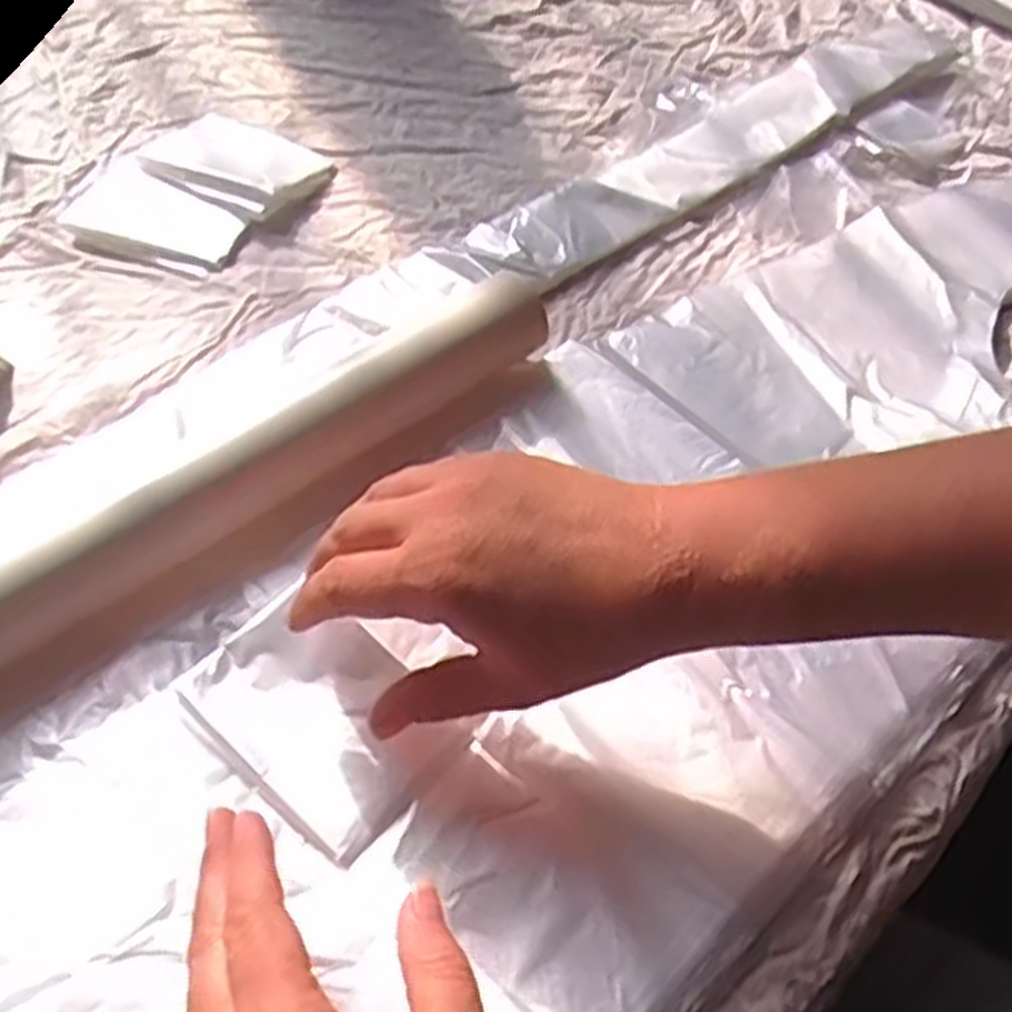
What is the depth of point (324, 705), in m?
0.349
